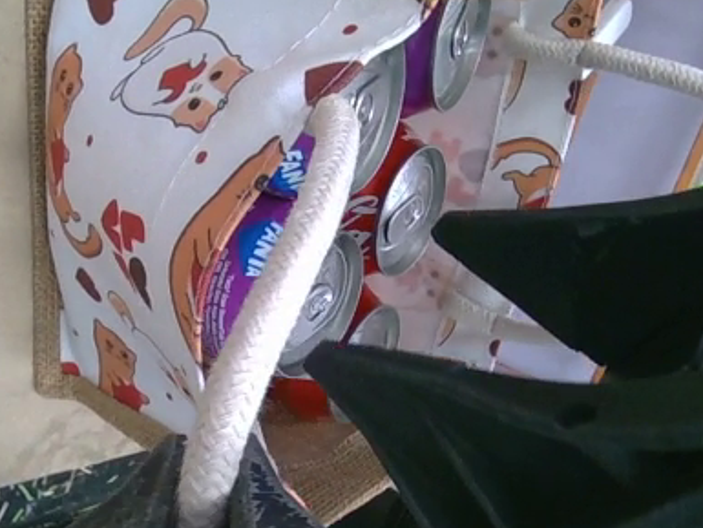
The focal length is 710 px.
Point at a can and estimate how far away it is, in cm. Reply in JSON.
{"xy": [391, 214], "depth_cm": 27.1}
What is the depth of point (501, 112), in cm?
29.4
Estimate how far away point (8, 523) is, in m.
0.35
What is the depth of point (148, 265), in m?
0.20
